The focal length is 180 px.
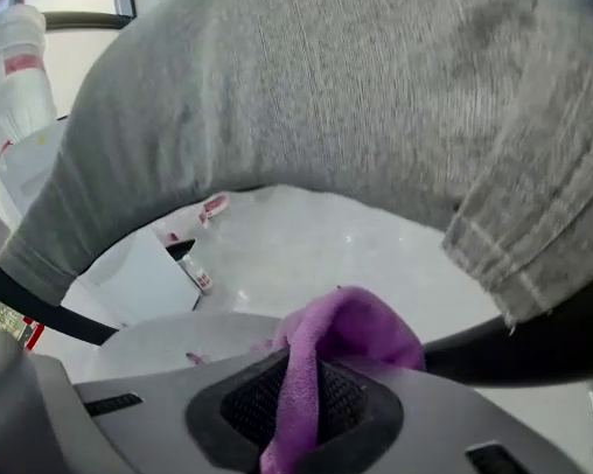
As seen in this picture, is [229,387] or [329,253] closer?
[229,387]

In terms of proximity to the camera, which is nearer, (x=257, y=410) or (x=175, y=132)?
(x=257, y=410)

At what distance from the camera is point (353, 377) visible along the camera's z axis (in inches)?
2.46

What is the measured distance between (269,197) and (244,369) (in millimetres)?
1513

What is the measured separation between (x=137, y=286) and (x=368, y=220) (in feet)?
3.747

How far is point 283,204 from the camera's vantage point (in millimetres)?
1363

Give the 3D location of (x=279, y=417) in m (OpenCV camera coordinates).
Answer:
(-0.010, 0.099, 0.068)

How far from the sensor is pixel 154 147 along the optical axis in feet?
0.511

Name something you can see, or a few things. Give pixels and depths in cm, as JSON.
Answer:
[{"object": "cloth", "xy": [319, 354], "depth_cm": 8.9}]

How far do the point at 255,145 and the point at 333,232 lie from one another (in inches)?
34.64

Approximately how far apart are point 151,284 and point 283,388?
2.213 ft

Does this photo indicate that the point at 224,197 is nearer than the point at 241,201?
Yes

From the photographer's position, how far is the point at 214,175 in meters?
0.163

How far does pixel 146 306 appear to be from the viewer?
470 millimetres

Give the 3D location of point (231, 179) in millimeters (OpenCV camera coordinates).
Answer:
(-61, -55, 160)

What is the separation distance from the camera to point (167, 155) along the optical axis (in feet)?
0.529

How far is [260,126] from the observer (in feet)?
0.396

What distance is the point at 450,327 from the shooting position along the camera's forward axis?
44.1 centimetres
